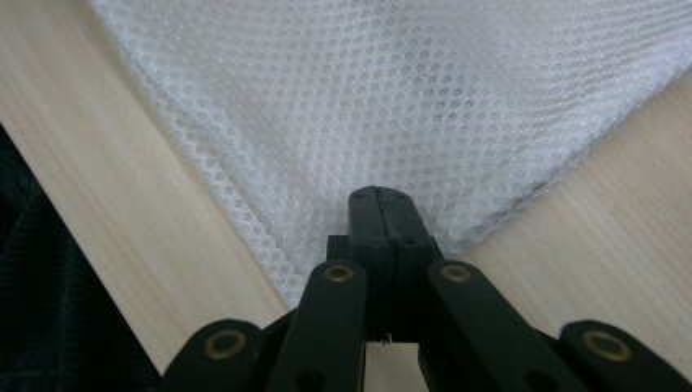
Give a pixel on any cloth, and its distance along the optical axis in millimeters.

(390,90), 115 millimetres

